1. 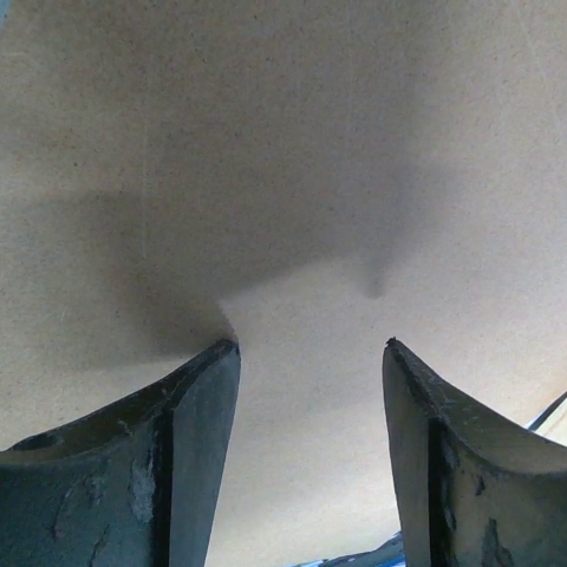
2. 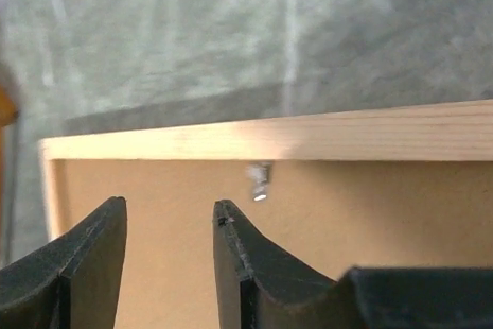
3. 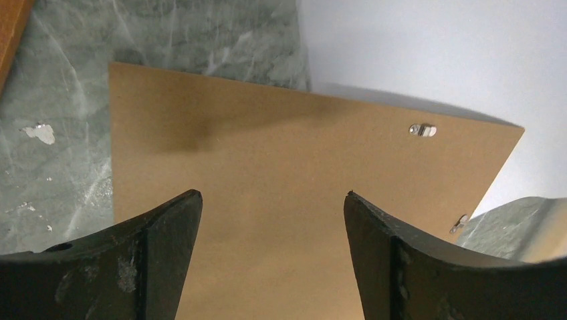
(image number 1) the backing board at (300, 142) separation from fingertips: 0.061 metres.
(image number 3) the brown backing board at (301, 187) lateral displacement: 0.019 metres to the right.
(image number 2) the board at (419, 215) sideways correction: 0.073 metres to the right.
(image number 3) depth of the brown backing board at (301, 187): 0.213 metres.
